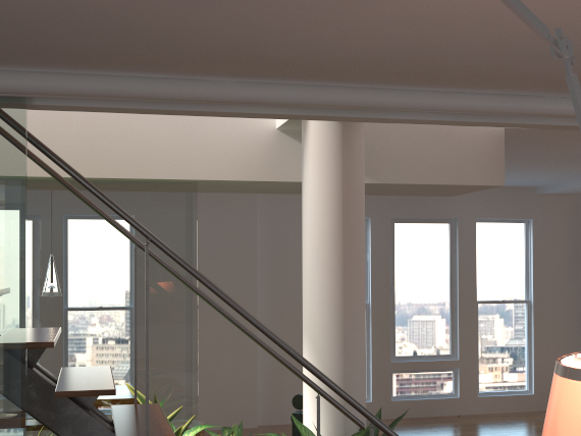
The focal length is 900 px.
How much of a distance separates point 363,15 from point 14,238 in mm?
1309

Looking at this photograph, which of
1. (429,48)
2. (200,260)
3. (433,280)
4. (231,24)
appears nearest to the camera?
(231,24)

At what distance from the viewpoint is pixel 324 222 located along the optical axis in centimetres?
457

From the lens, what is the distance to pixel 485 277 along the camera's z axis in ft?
35.5

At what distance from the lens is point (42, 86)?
2723 millimetres

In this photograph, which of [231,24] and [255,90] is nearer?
[231,24]

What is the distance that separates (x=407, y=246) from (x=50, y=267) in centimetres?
605

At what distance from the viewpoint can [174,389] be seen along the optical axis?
5.30 m

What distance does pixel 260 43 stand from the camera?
7.87ft

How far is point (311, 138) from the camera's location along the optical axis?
4.63m

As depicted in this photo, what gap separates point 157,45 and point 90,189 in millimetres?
792

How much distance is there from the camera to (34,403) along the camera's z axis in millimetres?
3242

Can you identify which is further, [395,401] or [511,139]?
[395,401]

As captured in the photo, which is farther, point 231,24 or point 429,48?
point 429,48

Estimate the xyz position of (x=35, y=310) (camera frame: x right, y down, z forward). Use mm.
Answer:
(-1438, 522, 5157)

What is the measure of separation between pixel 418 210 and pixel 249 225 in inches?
80.3

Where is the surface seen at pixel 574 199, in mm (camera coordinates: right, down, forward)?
(3495, -233, 10995)

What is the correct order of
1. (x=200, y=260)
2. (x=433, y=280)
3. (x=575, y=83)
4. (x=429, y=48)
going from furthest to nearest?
(x=433, y=280)
(x=200, y=260)
(x=429, y=48)
(x=575, y=83)

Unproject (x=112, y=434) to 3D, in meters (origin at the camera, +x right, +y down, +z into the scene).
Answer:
(-0.65, 0.79, 3.29)

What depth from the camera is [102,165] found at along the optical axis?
5.14 meters

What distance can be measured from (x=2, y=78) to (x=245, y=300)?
24.1 ft

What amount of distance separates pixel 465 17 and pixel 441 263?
28.5 feet

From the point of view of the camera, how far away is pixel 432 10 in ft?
6.85
